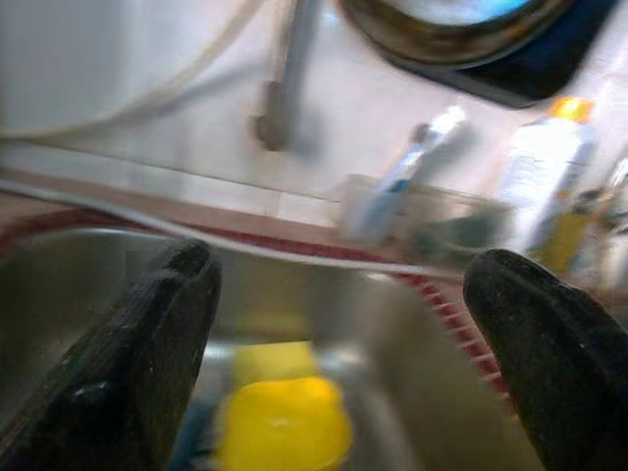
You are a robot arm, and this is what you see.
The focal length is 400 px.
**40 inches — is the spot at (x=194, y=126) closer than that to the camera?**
Yes.

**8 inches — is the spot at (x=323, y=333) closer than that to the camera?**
No.

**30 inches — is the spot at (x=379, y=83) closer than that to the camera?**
Yes.

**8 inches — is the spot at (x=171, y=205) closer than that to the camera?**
No.

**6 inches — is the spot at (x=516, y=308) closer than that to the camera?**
Yes.

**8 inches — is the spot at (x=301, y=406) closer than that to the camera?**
No.

